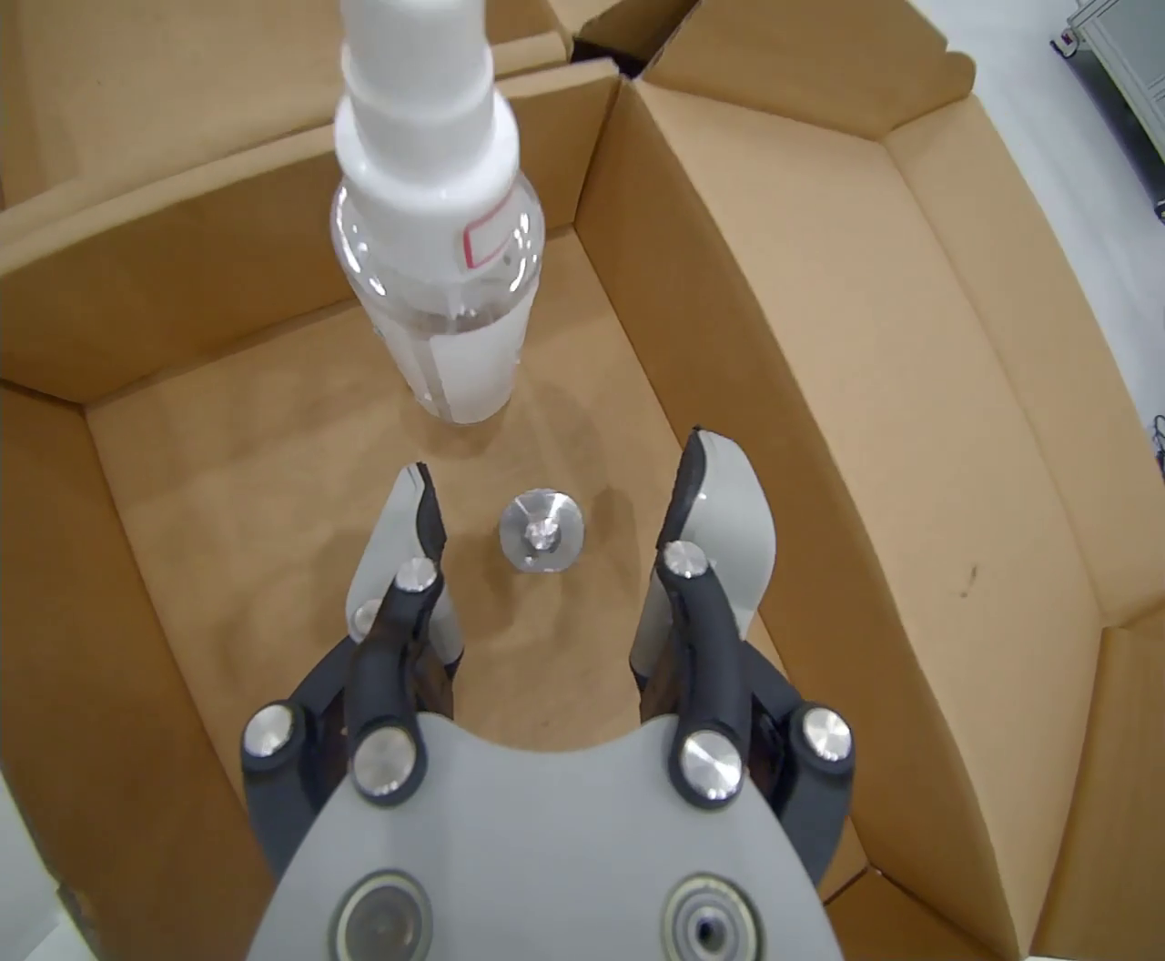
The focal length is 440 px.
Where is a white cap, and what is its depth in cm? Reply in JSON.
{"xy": [426, 135], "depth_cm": 5.4}
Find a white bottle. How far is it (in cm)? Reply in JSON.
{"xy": [439, 228], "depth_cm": 6.6}
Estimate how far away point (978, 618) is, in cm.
14.0
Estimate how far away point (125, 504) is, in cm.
15.0
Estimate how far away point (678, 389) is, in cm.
17.4
